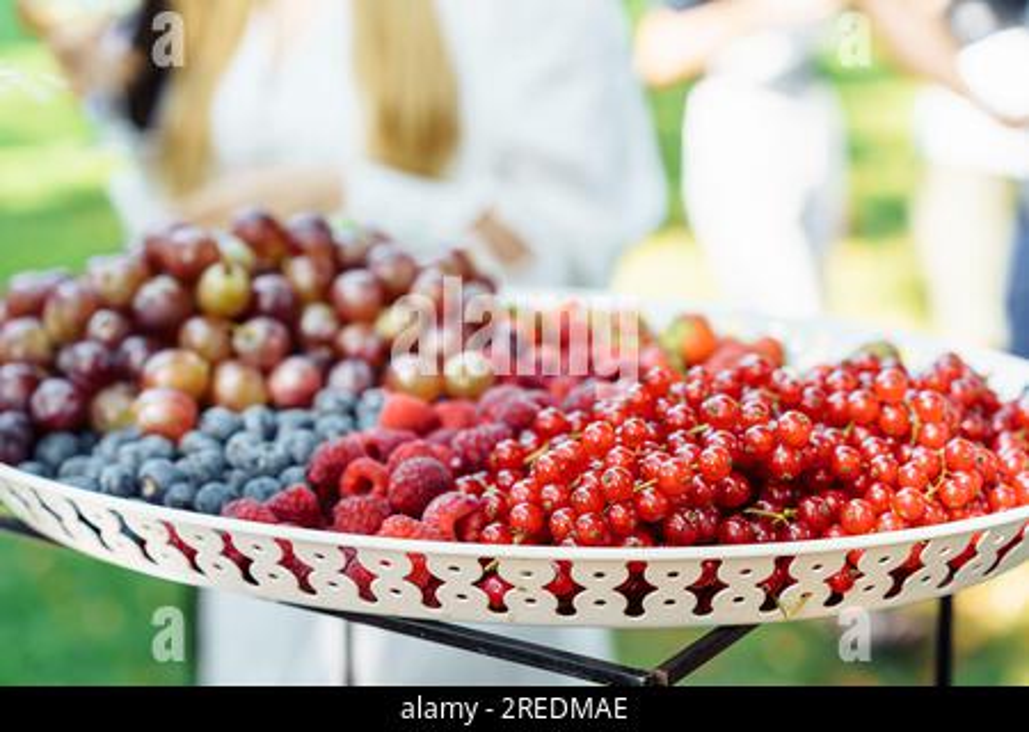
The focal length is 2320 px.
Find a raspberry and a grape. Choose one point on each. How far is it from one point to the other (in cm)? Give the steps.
Raspberry: pixel (513, 406), depth ≈ 77.3 cm
Grape: pixel (177, 371), depth ≈ 82.9 cm
Difference in the image plane ≈ 12.1 cm
Depth difference = 82.9 - 77.3 = 5.6 cm
Total distance = sqrt(difference in the image plane^2 + depth difference^2) = sqrt(12.1^2 + 5.6^2) = 13.3 cm
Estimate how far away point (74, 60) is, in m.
1.197
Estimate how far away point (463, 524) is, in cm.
70.6
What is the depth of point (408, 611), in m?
0.698
